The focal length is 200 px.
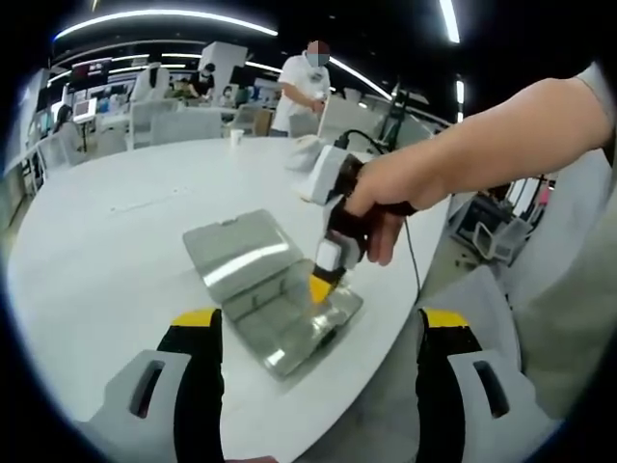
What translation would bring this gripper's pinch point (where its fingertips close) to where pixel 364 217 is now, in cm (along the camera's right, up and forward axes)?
(5.1, 5.7, 7.9)

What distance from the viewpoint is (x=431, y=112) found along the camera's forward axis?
3.890 m

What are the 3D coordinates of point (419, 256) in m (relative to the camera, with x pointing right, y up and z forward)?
(0.287, -0.089, 0.514)

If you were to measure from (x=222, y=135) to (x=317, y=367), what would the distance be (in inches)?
49.29

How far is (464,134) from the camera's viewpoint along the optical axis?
13.0 centimetres

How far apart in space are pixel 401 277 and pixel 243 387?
37.8 centimetres

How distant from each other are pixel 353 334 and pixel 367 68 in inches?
201.03

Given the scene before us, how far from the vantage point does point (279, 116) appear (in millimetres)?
1425

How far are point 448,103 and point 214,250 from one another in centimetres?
536.0

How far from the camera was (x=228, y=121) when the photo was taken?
8.022ft

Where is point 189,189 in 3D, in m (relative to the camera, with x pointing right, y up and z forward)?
(-0.360, 0.098, 0.495)

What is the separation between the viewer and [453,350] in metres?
0.060

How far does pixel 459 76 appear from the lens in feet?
8.317

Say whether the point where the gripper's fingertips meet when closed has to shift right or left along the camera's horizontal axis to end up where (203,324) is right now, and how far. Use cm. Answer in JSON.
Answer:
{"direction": "left", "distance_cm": 5.2}

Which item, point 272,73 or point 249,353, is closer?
point 249,353

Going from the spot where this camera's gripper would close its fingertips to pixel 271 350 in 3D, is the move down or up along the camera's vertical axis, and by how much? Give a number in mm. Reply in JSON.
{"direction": "down", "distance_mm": 113}

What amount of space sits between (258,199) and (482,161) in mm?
515

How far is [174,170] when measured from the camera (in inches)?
22.62

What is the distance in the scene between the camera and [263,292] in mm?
275

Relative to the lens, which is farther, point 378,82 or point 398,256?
point 378,82

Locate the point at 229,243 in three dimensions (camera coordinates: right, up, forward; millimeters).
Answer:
(-133, -30, 294)

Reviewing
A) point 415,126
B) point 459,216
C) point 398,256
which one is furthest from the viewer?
point 415,126

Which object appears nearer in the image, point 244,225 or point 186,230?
point 244,225

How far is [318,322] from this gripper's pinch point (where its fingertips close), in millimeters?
185

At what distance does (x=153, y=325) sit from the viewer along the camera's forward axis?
188 mm

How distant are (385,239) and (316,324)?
16.1 cm

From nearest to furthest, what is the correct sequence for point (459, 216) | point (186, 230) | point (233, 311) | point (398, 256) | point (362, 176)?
1. point (362, 176)
2. point (233, 311)
3. point (186, 230)
4. point (398, 256)
5. point (459, 216)
